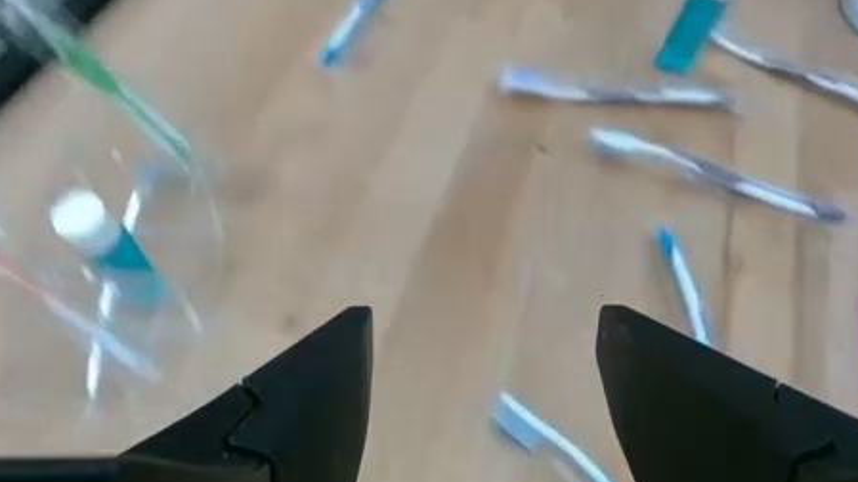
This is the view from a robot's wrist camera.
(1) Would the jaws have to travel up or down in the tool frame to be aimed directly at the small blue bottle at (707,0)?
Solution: Up
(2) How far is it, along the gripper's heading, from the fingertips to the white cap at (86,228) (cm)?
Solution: 15.3 centimeters
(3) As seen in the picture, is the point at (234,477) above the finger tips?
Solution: No
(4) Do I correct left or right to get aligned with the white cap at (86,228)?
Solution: Left
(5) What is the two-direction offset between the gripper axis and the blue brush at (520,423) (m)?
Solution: Right by 0.040 meters / down by 0.162 meters
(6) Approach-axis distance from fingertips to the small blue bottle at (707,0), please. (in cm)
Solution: 37.3 centimeters
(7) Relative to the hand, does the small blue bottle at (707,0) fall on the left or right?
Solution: Right
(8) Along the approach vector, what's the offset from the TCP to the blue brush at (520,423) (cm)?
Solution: 17.9 centimeters
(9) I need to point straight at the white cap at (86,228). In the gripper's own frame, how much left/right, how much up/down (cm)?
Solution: Left by 15.8 centimeters / down by 4.0 centimeters
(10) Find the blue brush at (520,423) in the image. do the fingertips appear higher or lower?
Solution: Higher
